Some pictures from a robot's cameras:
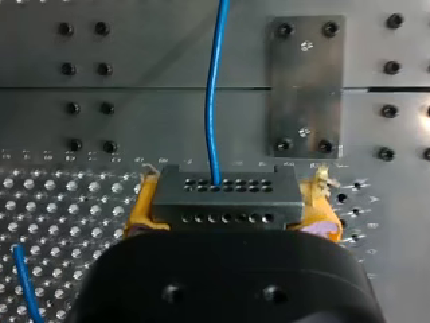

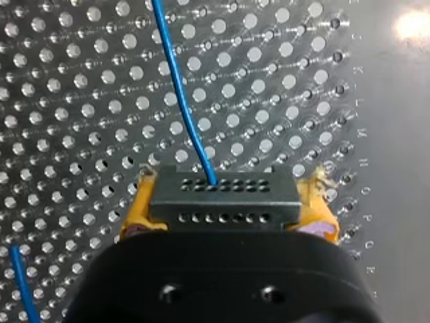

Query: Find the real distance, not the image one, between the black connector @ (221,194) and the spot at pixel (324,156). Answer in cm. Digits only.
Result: 17
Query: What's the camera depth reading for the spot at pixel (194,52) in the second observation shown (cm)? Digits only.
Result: 26
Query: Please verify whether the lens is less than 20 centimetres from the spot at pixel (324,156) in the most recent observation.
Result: no
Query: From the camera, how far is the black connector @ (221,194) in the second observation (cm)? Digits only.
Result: 12
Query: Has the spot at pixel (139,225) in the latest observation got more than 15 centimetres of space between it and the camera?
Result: no
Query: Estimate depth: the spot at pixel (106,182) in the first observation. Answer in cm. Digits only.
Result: 34
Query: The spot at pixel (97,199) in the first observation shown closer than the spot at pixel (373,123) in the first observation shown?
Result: no
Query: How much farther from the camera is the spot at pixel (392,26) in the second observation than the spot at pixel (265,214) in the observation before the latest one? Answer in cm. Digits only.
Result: 13
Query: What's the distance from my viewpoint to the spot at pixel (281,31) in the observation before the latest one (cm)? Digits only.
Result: 29
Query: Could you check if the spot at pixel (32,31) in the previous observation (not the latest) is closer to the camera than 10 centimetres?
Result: no
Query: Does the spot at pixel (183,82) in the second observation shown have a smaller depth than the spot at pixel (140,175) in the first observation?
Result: yes
